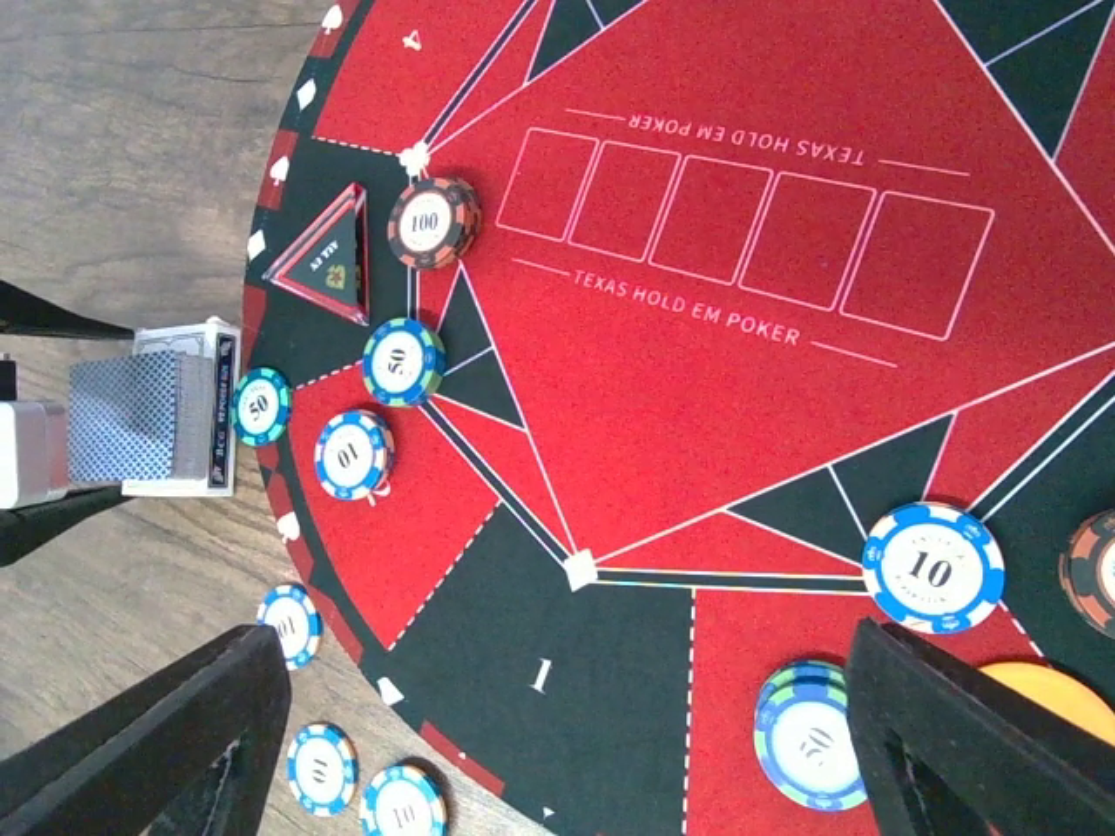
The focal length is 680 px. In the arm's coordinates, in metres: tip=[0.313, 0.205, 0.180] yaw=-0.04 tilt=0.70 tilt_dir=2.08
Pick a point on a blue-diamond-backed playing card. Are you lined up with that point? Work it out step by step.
Blue-diamond-backed playing card: pixel (122, 396)
Going straight down, the gripper lands at: (748, 577)
Gap right in the image ~ -0.296 m
Gap up in the image ~ 0.078 m
Image right, in the arm's axes = (cos(yaw), sin(yaw)) = (cos(-0.04), sin(-0.04)) = (0.999, -0.040)
Image up, in the arm's axes = (-sin(yaw), cos(yaw)) = (0.040, 0.999)
Move = gap right * image right + gap up * image up = -0.296 * (0.999, -0.040) + 0.078 * (0.040, 0.999) = (-0.293, 0.090) m
New position = tip + move = (0.313, 0.205) + (-0.293, 0.090) = (0.020, 0.295) m
Length of the move = sqrt((-0.293)**2 + 0.090**2) = 0.307 m
Lined up (within 0.02 m)? 0.307 >= 0.02, so no
